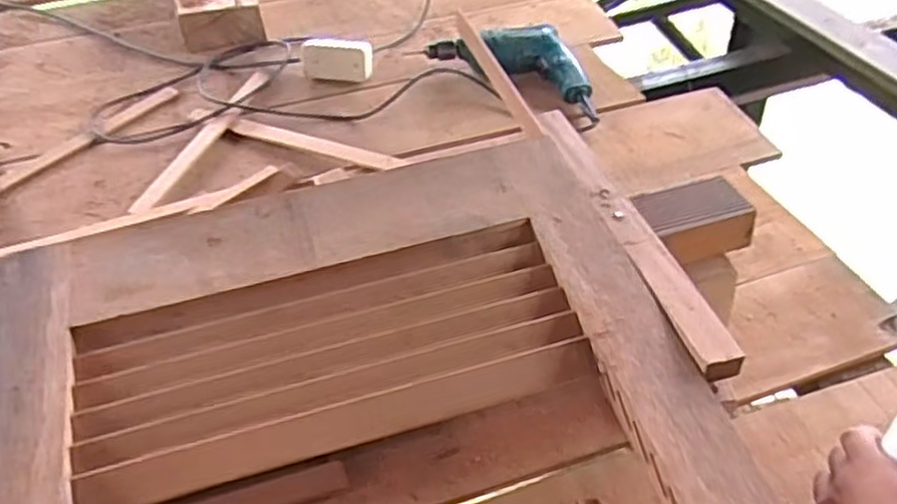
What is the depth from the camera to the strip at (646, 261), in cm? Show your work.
Edge pixels: (554, 110), (732, 377)
True span parallel to the image plane ≈ 28.2 cm
Span in the image = √((732 - 554)² + (377 - 110)²) = 321 px
Focal length ≈ 740 px
Depth = focal length · true span / span in the image = 740 · 28.2 / 321 = 65.0 cm
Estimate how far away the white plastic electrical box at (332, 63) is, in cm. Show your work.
Edge pixels: (300, 57), (373, 62)
True span parallel to the image plane ≈ 11.7 cm
Span in the image = √((373 - 300)² + (62 - 57)²) = 73 px
Depth = focal length · true span / span in the image = 740 · 11.7 / 73 = 118.6 cm
